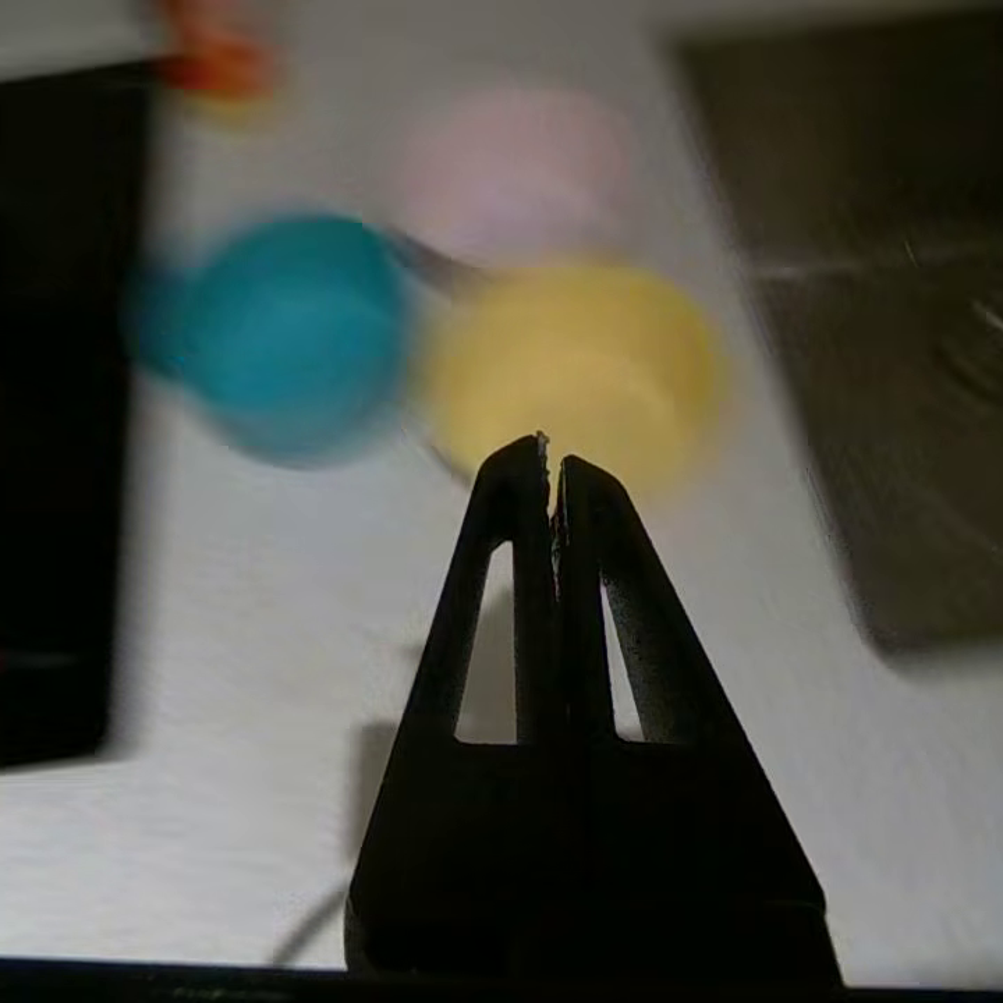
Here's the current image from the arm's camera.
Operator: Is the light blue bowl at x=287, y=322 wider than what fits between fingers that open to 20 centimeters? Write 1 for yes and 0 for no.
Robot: 0
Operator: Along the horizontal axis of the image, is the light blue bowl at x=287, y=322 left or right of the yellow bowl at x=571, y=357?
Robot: left
